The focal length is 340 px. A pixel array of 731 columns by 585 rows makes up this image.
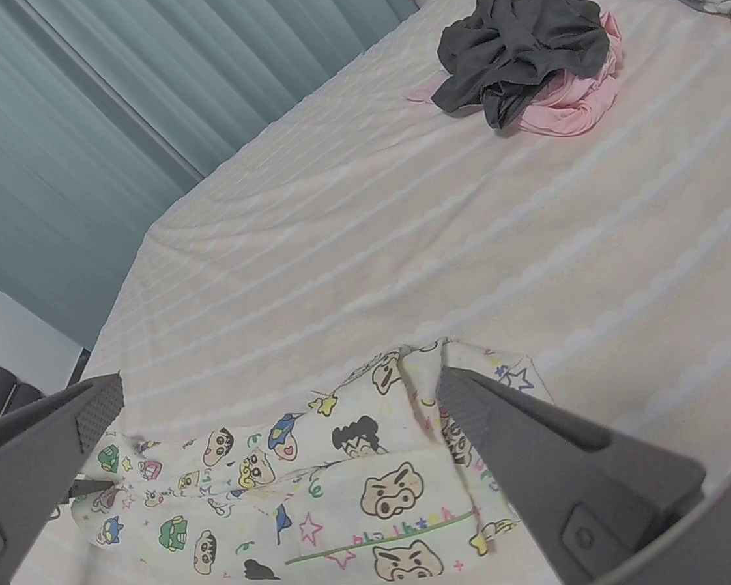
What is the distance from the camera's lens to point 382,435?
0.271 metres

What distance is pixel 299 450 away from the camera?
298mm

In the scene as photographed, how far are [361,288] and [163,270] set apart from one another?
72.8 cm

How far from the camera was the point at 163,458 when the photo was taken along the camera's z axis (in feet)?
1.214

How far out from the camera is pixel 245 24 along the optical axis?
3.381 ft

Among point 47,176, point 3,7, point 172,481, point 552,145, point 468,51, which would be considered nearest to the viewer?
point 172,481

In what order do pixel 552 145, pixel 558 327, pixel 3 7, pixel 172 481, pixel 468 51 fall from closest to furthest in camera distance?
pixel 558 327 → pixel 172 481 → pixel 552 145 → pixel 468 51 → pixel 3 7

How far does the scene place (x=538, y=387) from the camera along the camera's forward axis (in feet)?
0.880

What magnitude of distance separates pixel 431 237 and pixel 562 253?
0.505 ft

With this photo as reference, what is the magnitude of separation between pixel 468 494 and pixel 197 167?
159.3cm

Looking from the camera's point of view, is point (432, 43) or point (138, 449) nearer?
point (138, 449)

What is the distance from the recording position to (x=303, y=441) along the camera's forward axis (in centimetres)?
29.8

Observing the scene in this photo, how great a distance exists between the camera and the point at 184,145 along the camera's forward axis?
4.193 ft

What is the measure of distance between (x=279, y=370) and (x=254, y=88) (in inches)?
51.66

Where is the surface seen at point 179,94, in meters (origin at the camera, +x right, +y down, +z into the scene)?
(-0.778, -0.840, 1.126)

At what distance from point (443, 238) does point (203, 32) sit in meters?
1.349

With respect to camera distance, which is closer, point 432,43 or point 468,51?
point 468,51

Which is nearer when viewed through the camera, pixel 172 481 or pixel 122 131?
pixel 172 481

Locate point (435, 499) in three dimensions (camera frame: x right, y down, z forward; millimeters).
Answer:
(55, 147, 235)

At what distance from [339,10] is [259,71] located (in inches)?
17.57

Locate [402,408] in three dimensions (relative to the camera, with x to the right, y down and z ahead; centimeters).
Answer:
(3.0, 9.0, 27.0)

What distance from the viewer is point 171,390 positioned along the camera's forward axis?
20.43 inches

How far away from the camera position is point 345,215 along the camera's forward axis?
0.540 m
